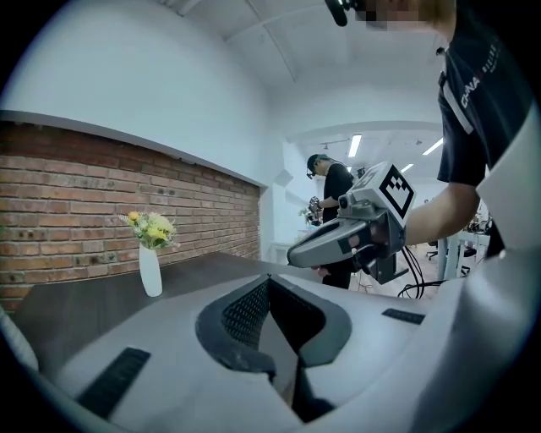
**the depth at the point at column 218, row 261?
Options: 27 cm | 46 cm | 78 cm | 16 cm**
78 cm

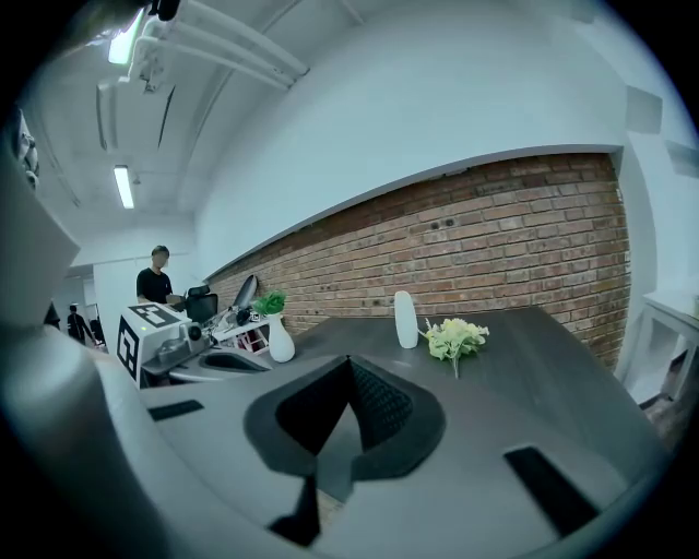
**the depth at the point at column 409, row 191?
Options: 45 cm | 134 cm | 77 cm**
77 cm

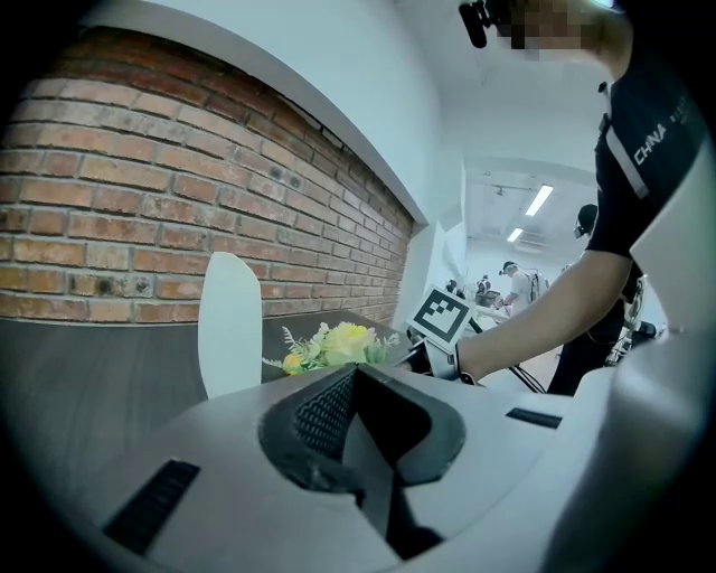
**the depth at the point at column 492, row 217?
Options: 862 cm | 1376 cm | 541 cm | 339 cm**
339 cm

